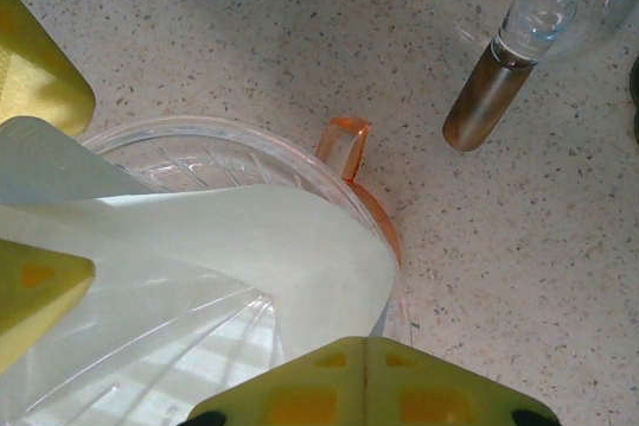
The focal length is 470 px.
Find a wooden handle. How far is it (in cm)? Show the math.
Location: (484, 101)
Endpoints: (463, 88), (504, 112)
Apparent size = sqrt((504 - 463)**2 + (112 - 88)**2) = 48 px
Physical size ~ 2.0 cm
Depth = focal length * physical size / apparent size = 470 * 2.0 / 48 = 19.6 cm
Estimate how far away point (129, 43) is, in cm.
28.3
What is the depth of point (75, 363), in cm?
12.3
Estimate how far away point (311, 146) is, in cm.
27.2
